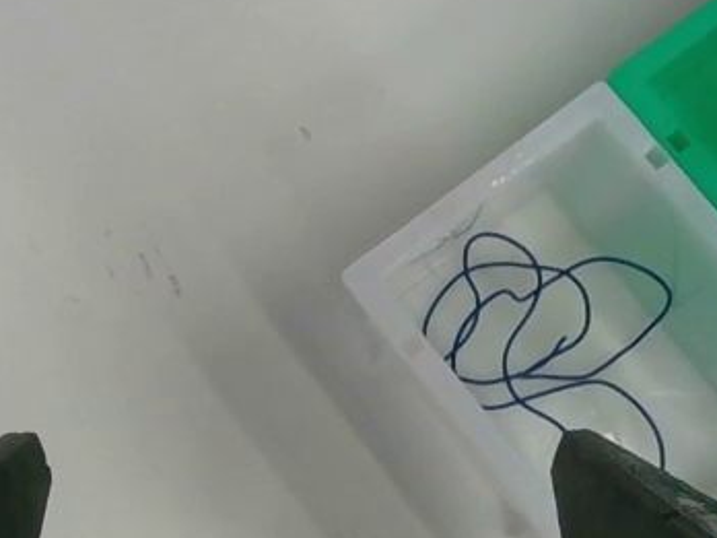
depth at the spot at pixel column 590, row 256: 394 mm
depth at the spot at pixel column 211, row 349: 379 mm
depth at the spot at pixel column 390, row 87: 413 mm
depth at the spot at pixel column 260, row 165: 400 mm
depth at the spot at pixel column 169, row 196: 395 mm
